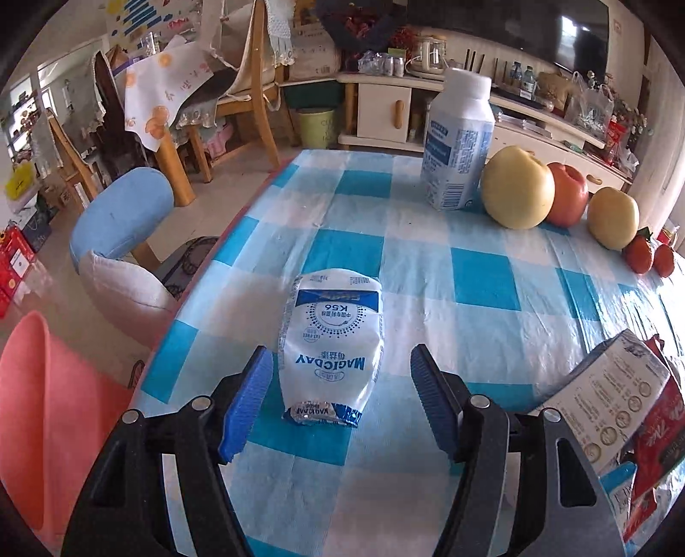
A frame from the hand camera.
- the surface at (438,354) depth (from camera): 14.8 centimetres
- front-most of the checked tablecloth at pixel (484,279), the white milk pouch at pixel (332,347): the white milk pouch
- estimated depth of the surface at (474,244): 20.6 centimetres
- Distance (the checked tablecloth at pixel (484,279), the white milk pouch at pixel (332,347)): 13.1 centimetres
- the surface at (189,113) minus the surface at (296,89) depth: -18.8 centimetres
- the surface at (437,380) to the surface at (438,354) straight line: 6.7 centimetres
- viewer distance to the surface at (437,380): 8.6 centimetres
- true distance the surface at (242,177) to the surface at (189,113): 45.3 centimetres
